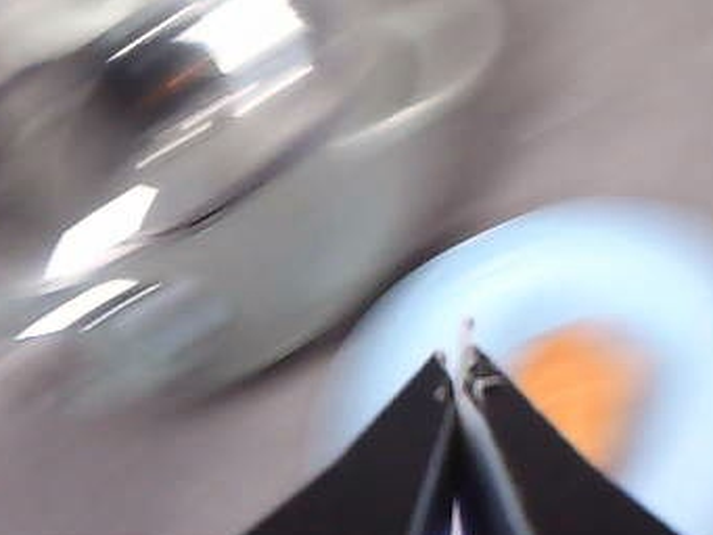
i need the depth for pixel (x=701, y=356)
Tell me briefly. It's 419 mm away.
What's the depth to pixel (x=680, y=220)? Tell me briefly. I'd say 459 mm.
How far do you reckon pixel (x=308, y=366) is from pixel (x=590, y=233)? Tell me briefly. The distance is about 154 mm.
